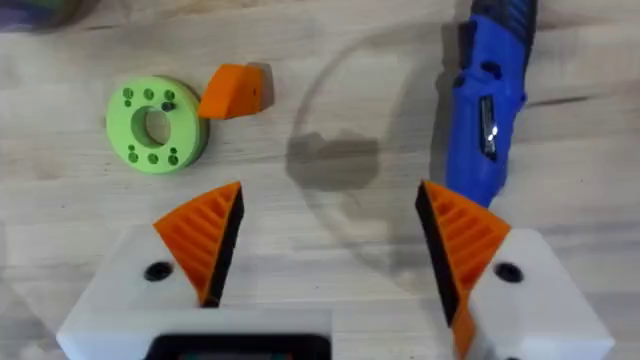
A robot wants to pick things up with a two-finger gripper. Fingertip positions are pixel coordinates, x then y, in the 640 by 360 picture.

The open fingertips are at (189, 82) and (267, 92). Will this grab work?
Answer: Yes

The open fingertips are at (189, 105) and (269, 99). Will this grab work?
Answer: Yes

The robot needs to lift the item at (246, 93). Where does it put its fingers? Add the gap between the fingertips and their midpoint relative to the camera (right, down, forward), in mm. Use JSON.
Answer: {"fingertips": [[198, 120], [257, 65]], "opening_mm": 62, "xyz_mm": [-73, -61, 274]}

